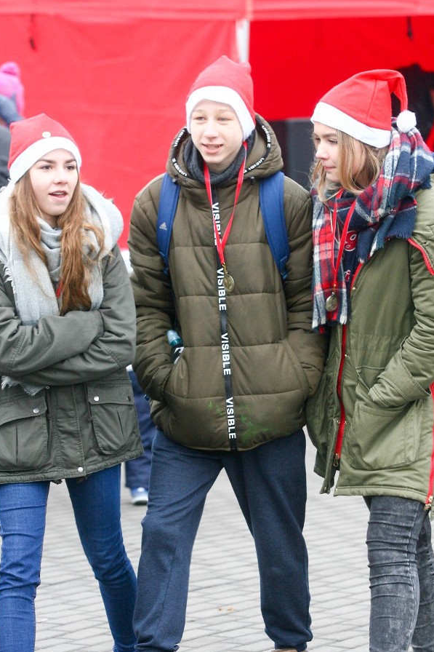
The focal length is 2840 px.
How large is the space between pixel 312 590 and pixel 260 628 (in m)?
1.20

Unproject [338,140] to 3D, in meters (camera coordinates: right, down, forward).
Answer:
(0.34, -0.52, 7.94)

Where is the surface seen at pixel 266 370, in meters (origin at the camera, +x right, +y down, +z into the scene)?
(0.14, 0.13, 8.18)

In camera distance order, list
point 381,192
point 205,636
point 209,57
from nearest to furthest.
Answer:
point 381,192, point 205,636, point 209,57

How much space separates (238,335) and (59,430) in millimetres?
582

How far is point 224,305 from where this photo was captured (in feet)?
26.9

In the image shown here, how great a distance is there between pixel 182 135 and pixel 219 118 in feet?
0.84

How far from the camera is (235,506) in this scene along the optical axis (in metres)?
15.7

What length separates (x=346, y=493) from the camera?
7901 mm

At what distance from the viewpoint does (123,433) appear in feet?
27.4

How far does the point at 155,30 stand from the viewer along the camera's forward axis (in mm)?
20619

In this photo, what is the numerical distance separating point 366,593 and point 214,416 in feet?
12.3

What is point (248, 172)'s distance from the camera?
323 inches

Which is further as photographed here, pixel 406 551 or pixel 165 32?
pixel 165 32

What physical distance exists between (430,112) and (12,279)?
18808mm

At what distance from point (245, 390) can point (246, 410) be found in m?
0.07

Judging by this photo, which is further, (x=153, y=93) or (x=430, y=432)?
(x=153, y=93)

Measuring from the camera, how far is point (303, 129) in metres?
25.9

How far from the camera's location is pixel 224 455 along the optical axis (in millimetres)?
8464

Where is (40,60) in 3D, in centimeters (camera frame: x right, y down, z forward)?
(-132, -199, 2130)

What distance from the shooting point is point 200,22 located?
20.3 meters

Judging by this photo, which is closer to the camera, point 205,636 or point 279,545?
point 279,545

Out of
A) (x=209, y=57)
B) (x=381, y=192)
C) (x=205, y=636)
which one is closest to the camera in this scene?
(x=381, y=192)
